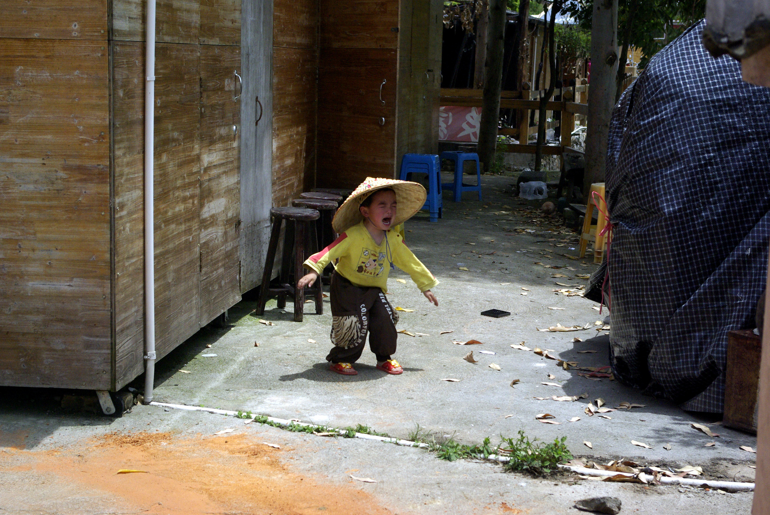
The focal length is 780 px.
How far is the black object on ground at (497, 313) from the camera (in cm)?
732.0
